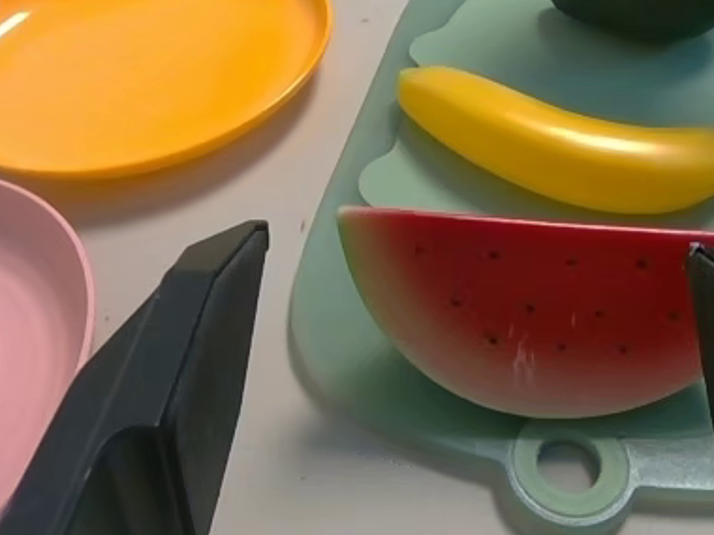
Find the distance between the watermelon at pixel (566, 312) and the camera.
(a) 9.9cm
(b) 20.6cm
(b) 20.6cm
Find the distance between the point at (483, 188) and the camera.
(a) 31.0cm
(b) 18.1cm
(a) 31.0cm
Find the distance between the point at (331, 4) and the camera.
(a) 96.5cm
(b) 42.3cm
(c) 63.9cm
(b) 42.3cm
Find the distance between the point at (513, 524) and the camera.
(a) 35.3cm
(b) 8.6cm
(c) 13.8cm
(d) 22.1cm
(d) 22.1cm
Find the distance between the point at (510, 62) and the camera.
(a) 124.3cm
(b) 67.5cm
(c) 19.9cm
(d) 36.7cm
(d) 36.7cm
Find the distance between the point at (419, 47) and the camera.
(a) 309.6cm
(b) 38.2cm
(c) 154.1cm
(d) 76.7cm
(b) 38.2cm
